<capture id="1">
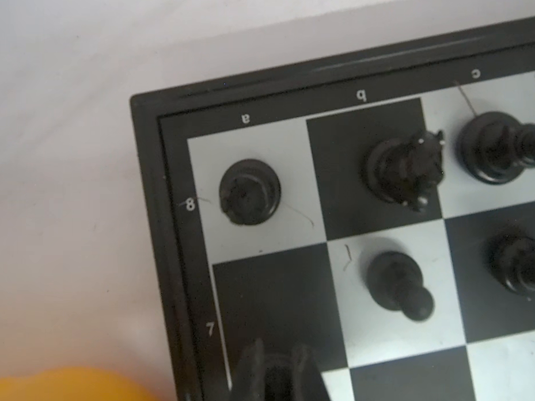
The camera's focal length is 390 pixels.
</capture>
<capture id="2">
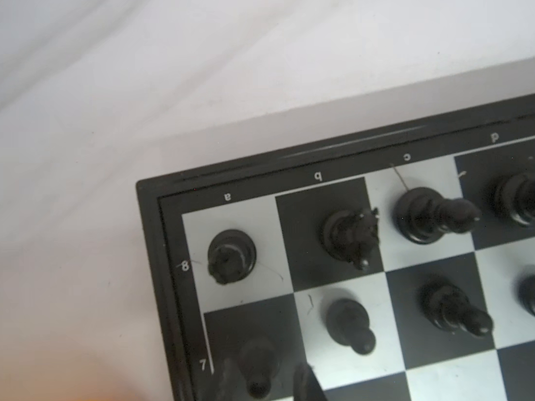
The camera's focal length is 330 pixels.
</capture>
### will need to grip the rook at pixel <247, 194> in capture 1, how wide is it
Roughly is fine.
2 centimetres

